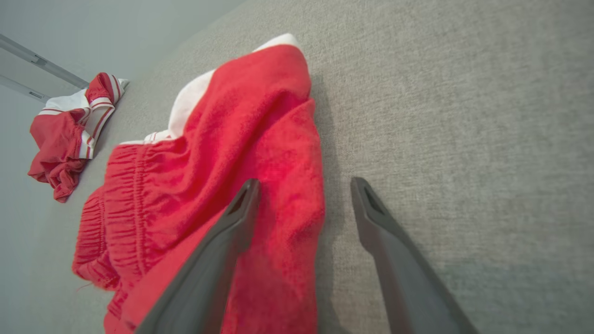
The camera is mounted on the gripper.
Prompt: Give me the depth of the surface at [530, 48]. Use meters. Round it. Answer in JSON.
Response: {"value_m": 0.09}

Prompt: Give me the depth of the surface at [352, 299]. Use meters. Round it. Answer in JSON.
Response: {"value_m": 0.09}

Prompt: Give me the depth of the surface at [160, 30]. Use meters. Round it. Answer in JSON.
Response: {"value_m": 0.63}

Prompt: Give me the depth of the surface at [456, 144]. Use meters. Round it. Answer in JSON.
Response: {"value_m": 0.09}

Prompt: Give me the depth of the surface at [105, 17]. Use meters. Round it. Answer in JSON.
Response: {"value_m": 0.60}

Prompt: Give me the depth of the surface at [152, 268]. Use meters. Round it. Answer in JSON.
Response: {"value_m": 0.10}

